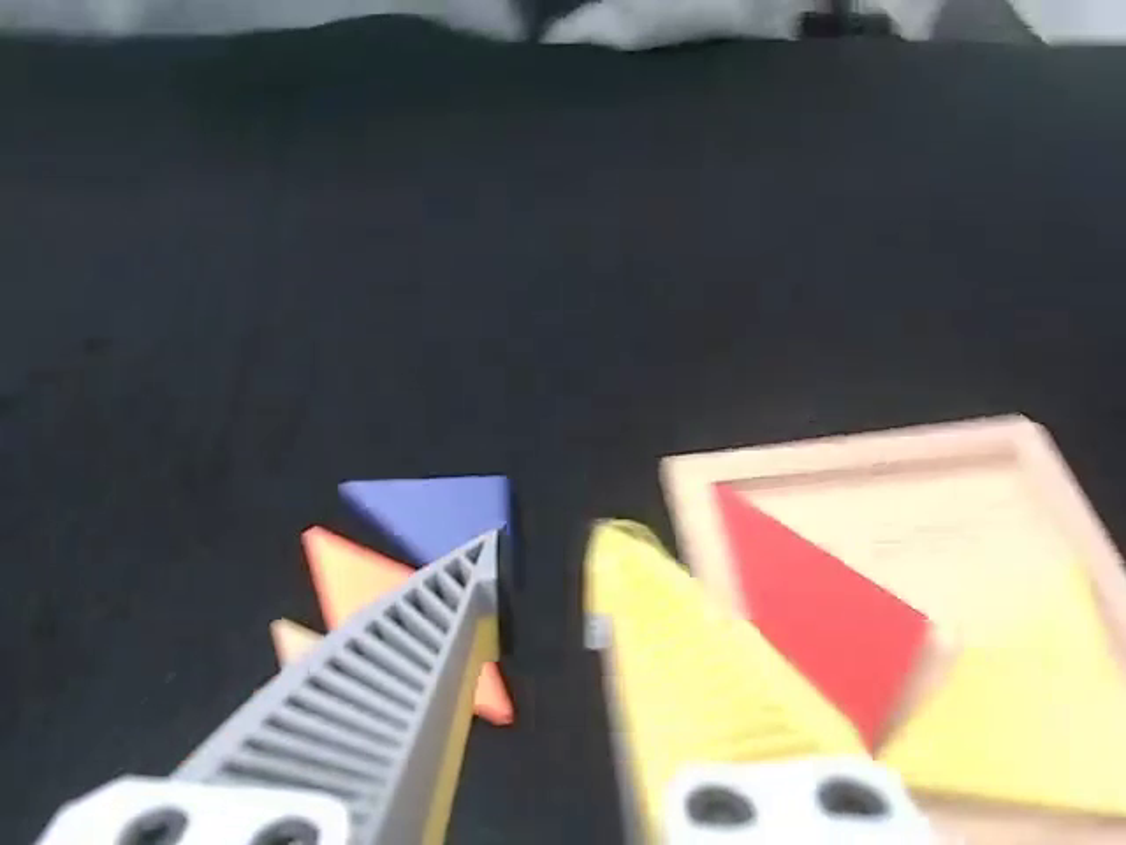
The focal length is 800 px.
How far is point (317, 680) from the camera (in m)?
0.090
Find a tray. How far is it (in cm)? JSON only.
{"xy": [829, 467], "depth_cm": 24.3}
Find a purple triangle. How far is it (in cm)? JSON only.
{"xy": [431, 507], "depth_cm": 22.3}
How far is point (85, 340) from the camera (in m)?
0.258
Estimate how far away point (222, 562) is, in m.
0.219
